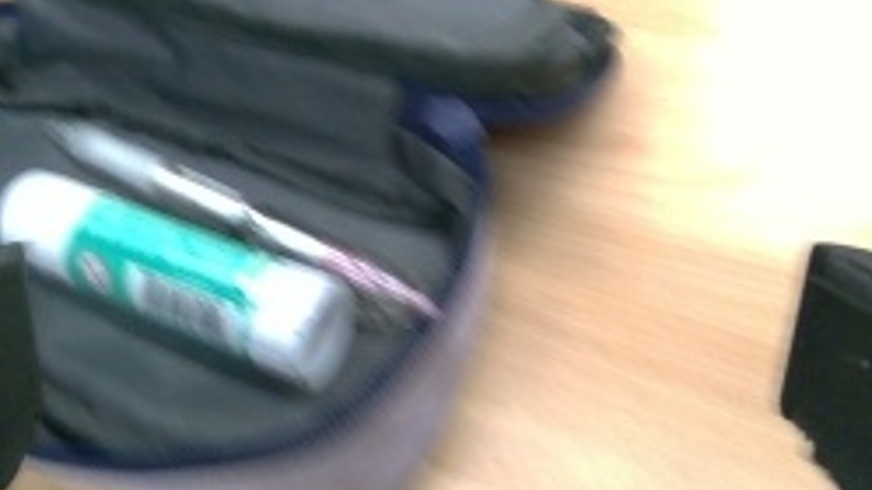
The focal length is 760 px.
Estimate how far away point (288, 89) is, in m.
0.214
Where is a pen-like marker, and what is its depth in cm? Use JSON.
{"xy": [117, 159], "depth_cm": 23.3}
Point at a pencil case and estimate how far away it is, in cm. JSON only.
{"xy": [313, 64], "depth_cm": 20.4}
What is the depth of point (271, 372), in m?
0.174
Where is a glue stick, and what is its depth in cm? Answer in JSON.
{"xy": [236, 299], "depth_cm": 17.2}
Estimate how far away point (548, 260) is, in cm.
20.4
